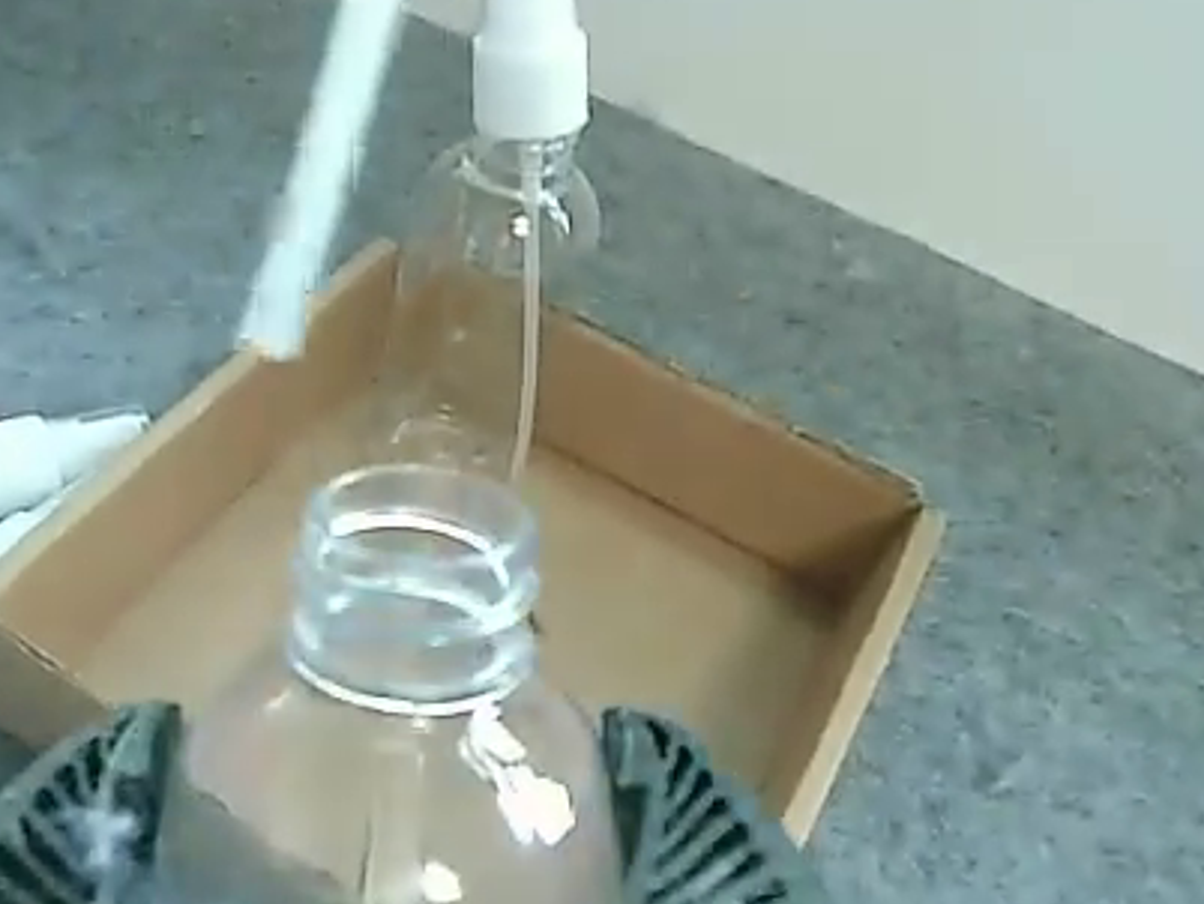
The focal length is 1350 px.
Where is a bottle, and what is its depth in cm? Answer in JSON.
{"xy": [384, 902], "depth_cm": 10.3}
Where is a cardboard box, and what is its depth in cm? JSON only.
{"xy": [732, 564], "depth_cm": 34.0}
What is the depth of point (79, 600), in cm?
28.0
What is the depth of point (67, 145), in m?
0.419
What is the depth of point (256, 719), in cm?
11.1
